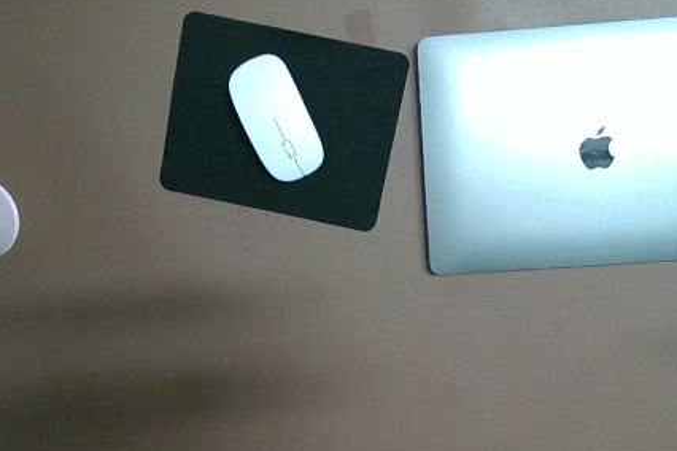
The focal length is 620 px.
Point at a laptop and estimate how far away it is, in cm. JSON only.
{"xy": [611, 142], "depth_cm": 54.0}
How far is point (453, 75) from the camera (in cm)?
53.8
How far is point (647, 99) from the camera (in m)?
0.533
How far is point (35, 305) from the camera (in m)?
0.603
